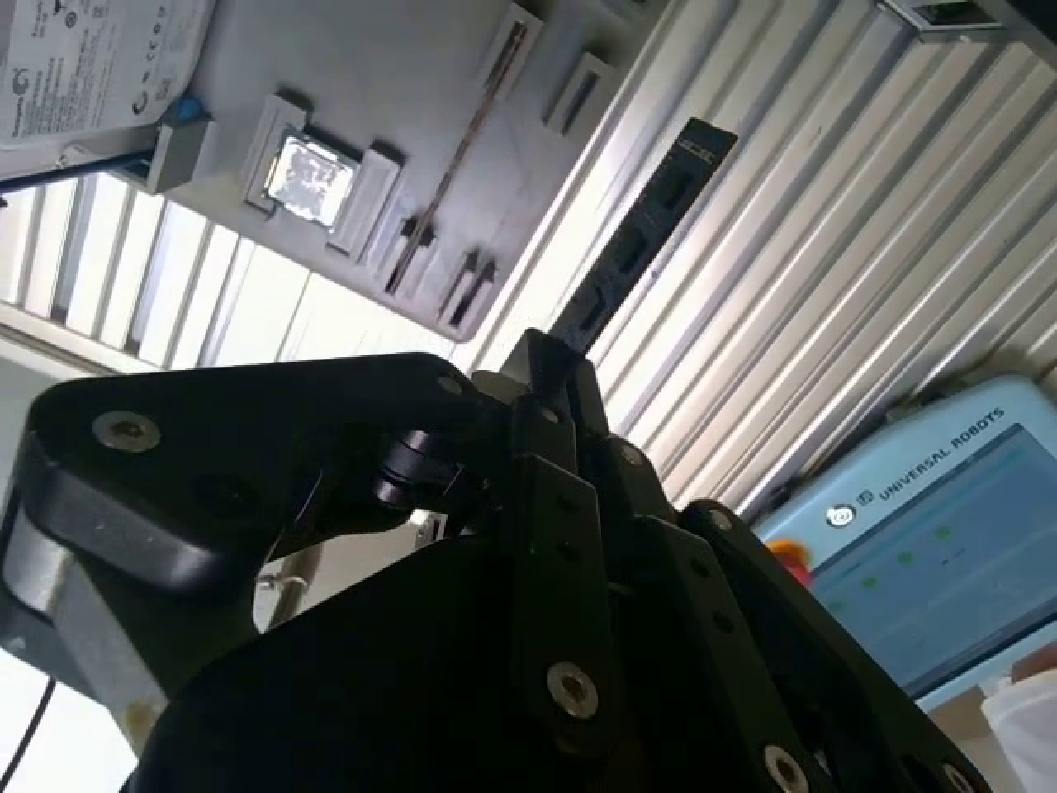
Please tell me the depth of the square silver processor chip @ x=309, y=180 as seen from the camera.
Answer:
Looking through the camera, the square silver processor chip @ x=309, y=180 is about 30.7 cm away.
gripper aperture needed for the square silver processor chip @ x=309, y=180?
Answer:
The square silver processor chip @ x=309, y=180 is approximately 3.6 cm in width.
